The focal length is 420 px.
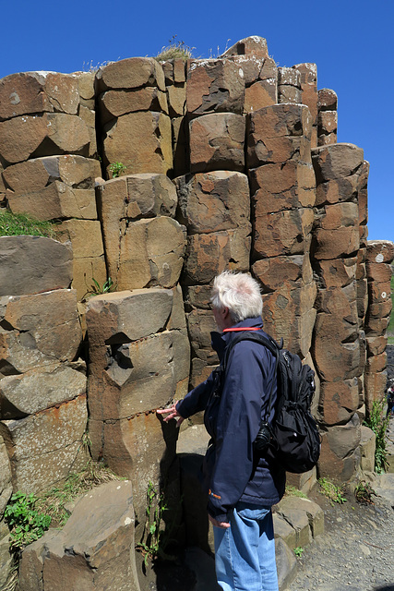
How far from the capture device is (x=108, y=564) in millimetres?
3053

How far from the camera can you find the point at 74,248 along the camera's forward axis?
13.9 ft

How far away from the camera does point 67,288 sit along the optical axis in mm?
3705

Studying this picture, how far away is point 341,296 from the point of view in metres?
5.82

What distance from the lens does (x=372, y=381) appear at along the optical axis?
8641 mm

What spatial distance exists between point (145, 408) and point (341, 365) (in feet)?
10.7

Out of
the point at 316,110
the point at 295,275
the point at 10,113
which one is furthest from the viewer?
the point at 316,110

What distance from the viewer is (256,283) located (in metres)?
3.08

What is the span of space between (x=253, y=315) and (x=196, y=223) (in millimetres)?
2253

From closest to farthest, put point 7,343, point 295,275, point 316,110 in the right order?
point 7,343 < point 295,275 < point 316,110

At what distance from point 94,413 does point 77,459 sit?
16.2 inches

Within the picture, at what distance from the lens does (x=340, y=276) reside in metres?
5.79

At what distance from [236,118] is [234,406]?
361 centimetres

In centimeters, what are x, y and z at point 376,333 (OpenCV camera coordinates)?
(375, 80, 888)

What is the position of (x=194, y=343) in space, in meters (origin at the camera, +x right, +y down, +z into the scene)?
(-0.03, 0.60, 5.23)

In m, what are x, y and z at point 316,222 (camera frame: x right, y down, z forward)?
(1.63, -1.00, 5.77)

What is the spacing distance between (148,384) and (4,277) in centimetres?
150

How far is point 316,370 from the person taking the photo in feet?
19.8

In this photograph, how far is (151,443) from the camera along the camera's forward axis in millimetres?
3838

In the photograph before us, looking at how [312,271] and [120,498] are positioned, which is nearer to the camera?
[120,498]

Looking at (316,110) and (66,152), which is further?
(316,110)

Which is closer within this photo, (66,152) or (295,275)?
(66,152)

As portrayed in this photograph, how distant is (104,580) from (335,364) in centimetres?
403
